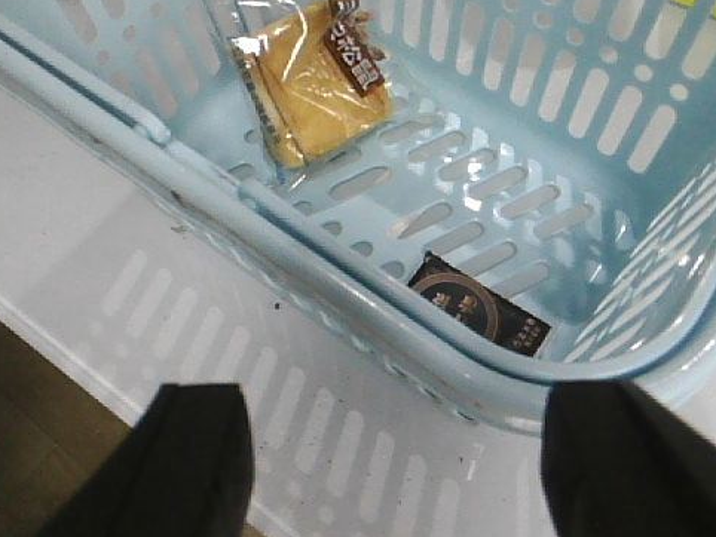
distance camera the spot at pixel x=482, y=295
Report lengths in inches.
about 14.5 inches
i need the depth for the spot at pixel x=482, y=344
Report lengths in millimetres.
about 199 millimetres
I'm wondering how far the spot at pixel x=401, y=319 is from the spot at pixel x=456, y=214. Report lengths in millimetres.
about 226 millimetres
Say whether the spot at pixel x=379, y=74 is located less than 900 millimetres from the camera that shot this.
yes
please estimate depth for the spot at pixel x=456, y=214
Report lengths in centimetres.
about 42.0 centimetres
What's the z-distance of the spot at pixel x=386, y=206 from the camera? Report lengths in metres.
about 0.424 metres
